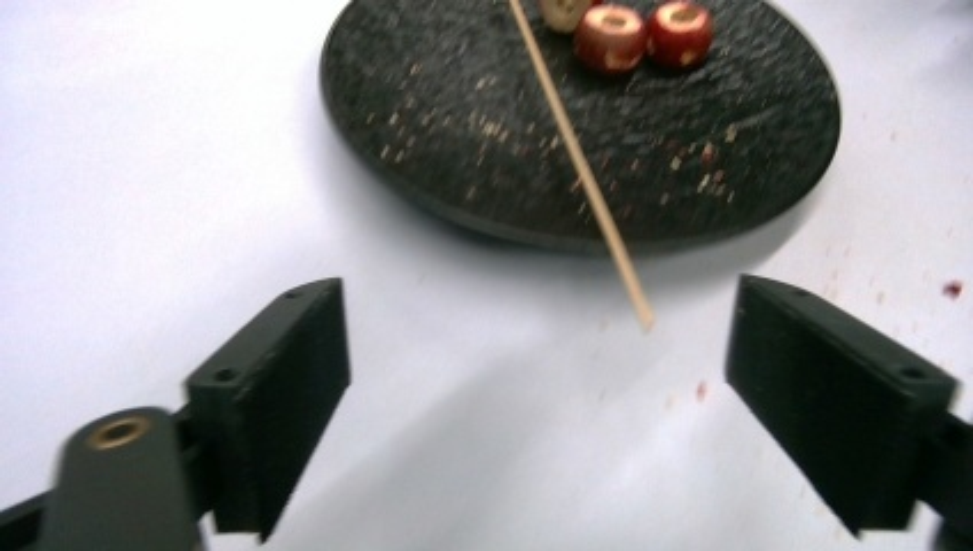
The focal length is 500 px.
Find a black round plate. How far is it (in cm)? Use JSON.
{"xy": [710, 141], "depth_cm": 19.5}
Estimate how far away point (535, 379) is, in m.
0.151
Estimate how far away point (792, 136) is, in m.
0.188
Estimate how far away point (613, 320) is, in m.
0.163
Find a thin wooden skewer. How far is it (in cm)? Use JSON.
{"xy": [602, 214], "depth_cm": 16.1}
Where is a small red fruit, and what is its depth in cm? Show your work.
Location: (687, 51)
Opposite edges: (648, 34), (712, 34)
Size in pixels = 712 - 648 = 64 px
Actual size ≈ 2.7 cm
Distance from the camera = focal length × actual size / size in pixels = 500 × 2.7 / 64 = 21.1 cm
